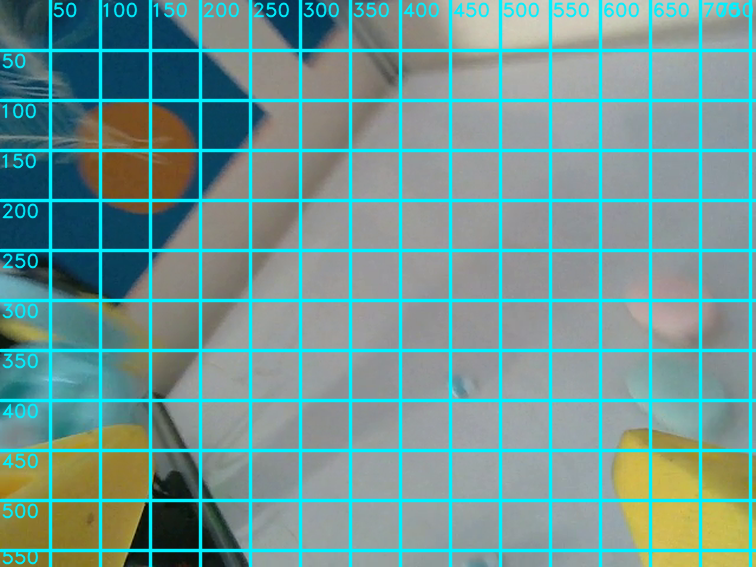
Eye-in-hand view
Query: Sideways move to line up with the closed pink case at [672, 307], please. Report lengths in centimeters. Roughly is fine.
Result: right: 21
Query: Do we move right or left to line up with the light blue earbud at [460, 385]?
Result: right
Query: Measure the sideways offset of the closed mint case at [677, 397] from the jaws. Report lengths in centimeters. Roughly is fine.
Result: right: 19
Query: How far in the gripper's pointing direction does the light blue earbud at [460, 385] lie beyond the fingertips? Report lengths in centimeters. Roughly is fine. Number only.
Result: 26
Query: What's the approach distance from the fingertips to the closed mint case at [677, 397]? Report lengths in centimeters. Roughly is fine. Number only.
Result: 16
